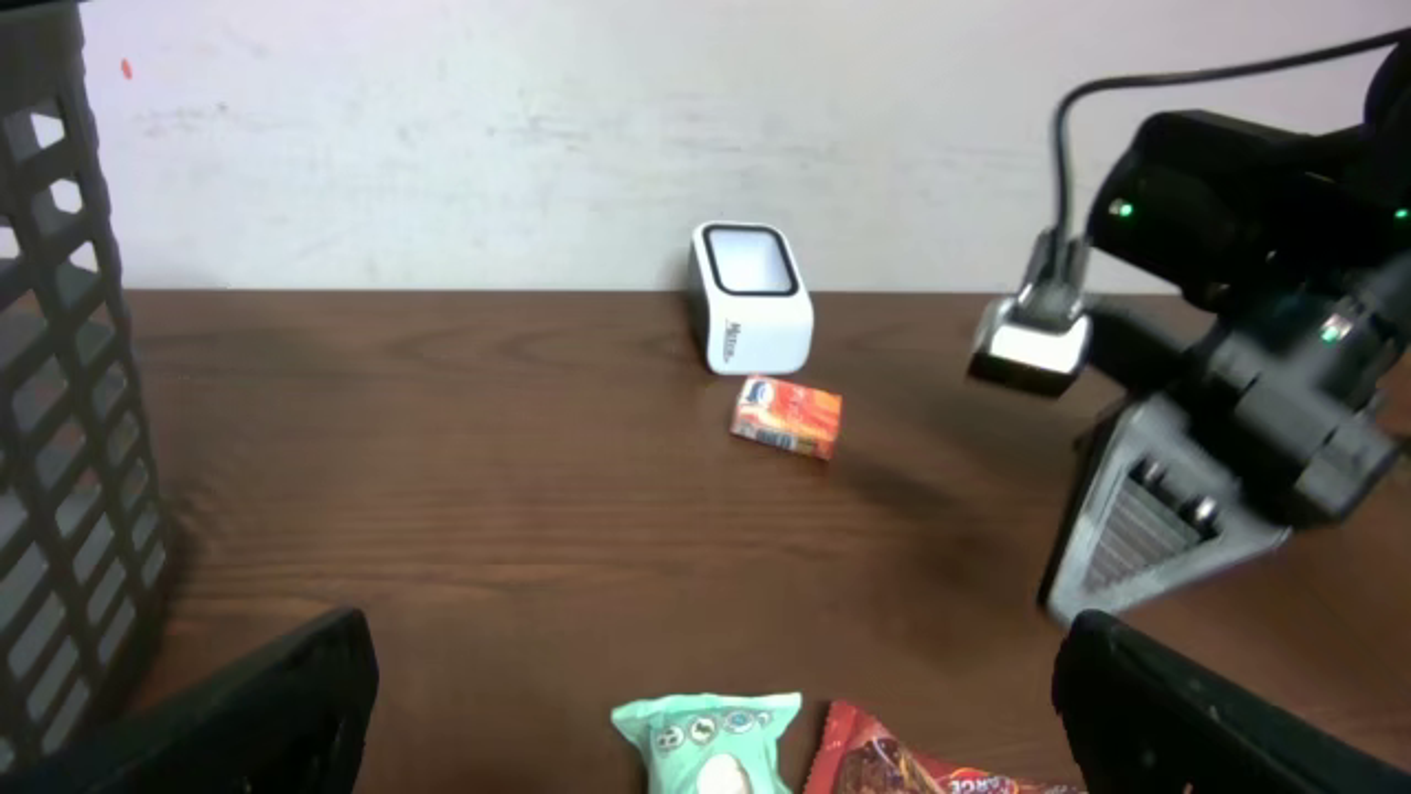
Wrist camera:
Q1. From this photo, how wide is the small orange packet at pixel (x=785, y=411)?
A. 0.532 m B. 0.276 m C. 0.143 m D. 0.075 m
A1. D

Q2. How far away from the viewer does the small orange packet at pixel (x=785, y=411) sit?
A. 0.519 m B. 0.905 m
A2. A

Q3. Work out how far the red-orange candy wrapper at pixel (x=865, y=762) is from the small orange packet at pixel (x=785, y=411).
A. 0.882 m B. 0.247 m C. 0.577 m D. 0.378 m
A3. B

